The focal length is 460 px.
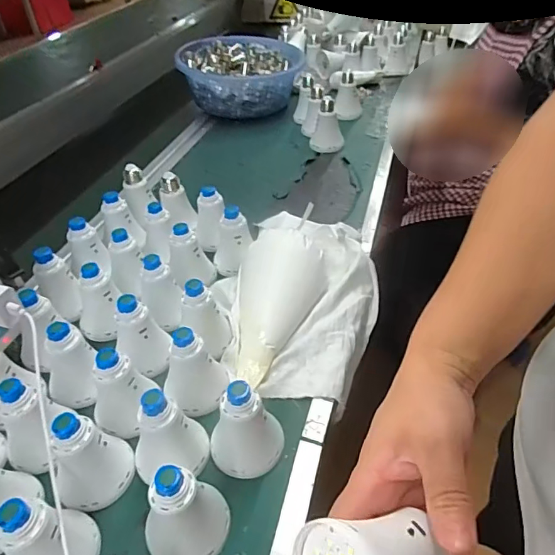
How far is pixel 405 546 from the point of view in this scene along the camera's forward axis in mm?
224

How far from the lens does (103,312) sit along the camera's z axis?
0.514m

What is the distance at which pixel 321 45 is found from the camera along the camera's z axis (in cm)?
117.1

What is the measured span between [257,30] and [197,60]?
75.8cm

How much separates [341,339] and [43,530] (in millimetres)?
314

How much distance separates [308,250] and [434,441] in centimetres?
33.6

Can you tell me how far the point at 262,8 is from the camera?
62.93 inches

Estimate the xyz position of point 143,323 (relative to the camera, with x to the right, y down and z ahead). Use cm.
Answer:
(-13.4, 4.6, 46.3)

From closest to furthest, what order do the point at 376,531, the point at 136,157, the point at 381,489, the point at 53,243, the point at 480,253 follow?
the point at 376,531, the point at 381,489, the point at 480,253, the point at 53,243, the point at 136,157

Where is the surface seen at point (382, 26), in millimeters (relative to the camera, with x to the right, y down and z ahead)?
(273, -657, 1208)

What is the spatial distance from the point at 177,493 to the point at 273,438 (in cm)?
10.4

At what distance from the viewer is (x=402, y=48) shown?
1140 mm

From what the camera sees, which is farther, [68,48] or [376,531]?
[68,48]

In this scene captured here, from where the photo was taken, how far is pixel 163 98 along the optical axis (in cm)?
111.8

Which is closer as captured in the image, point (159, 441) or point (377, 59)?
point (159, 441)

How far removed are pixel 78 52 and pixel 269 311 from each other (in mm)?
1736

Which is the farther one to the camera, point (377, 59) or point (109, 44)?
point (109, 44)

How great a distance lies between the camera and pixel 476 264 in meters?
0.308

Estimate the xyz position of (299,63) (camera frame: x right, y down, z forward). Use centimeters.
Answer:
(4.7, -46.5, 100.5)

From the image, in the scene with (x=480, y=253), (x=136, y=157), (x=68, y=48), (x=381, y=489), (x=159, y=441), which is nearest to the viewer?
(x=381, y=489)

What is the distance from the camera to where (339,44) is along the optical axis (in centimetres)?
117.0

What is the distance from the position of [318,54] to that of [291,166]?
17.75 inches

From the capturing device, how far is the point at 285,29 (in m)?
1.222
